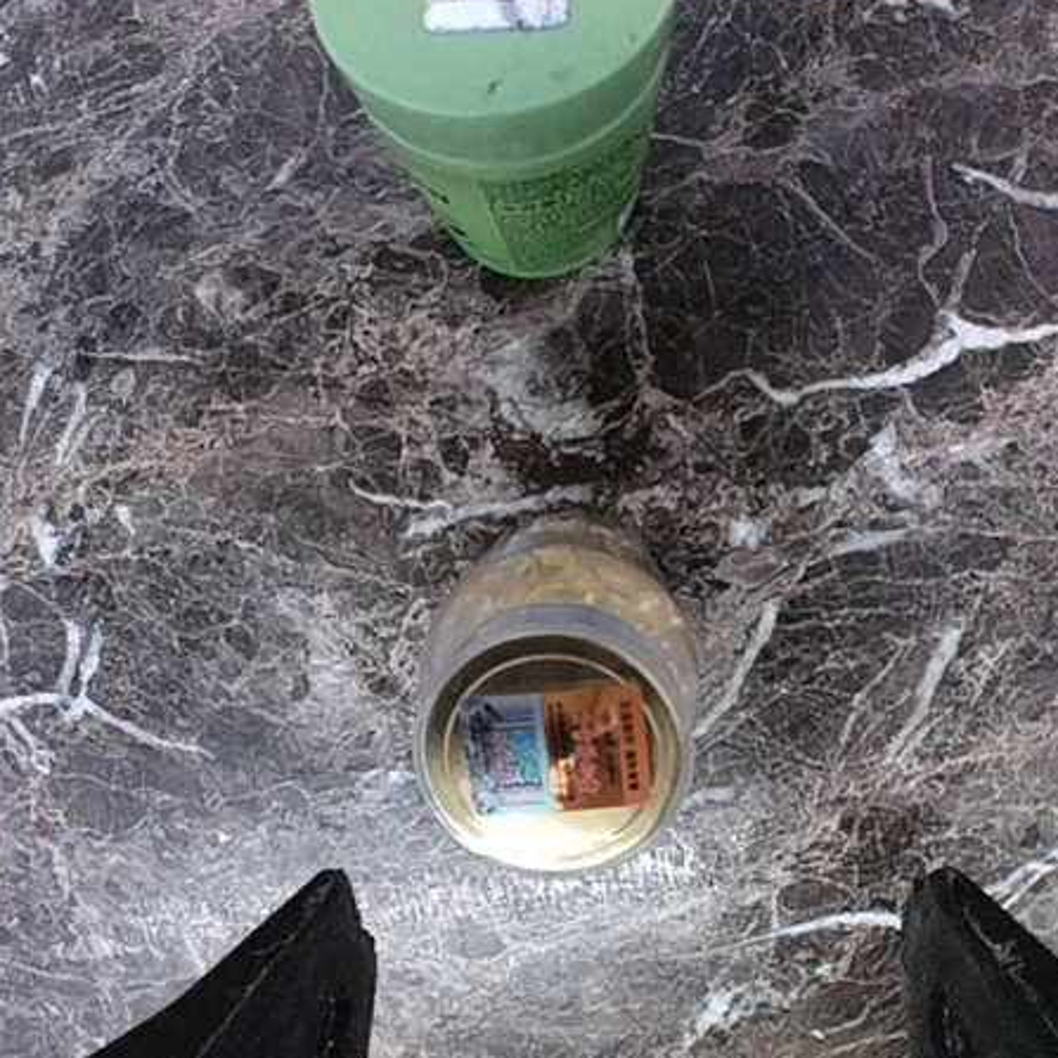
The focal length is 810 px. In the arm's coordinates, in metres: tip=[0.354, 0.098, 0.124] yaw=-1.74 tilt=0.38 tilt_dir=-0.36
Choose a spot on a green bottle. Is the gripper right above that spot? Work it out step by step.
Green bottle: pixel (502, 57)
Going straight down, the gripper lands at: (629, 856)
Offset right in the picture ≈ -0.016 m
Offset up in the picture ≈ 0.107 m
Picture right, in the arm's axes = (cos(yaw), sin(yaw)) = (cos(-1.74), sin(-1.74)) = (-0.168, -0.986)
Picture up, in the arm's axes = (-sin(yaw), cos(yaw)) = (0.986, -0.168)
Move = offset right × picture right + offset up × picture up = -0.016 × (-0.168, -0.986) + 0.107 × (0.986, -0.168) = (0.108, -0.002) m
Target = tip + move = (0.354, 0.098) + (0.108, -0.002) = (0.462, 0.096) m
Distance to move = √(0.108² + (-0.002)²) = 0.108 m
Lined up (within 0.02 m)? 0.108 ≥ 0.02, so no
